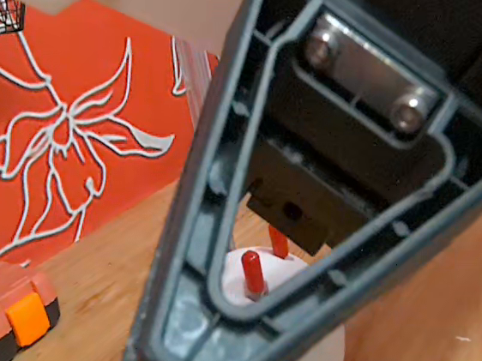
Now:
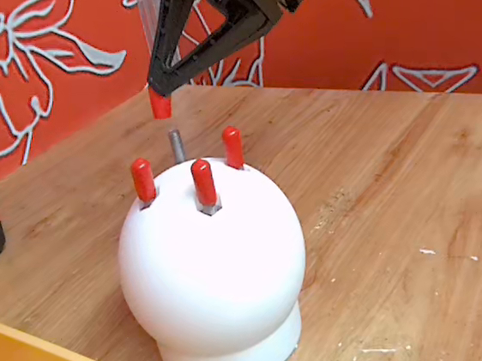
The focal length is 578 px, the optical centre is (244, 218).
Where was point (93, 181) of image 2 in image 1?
[141, 259]
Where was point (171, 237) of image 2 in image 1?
hidden
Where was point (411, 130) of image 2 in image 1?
hidden
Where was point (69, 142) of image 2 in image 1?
[119, 220]
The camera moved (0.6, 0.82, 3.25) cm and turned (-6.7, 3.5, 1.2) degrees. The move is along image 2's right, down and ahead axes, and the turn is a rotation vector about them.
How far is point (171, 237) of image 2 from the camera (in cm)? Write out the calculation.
In image 1: hidden, so can't triangulate
Depth ≈ 32.8 cm
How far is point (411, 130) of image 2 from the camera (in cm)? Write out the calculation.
In image 1: hidden, so can't triangulate
Depth ≈ 61.0 cm
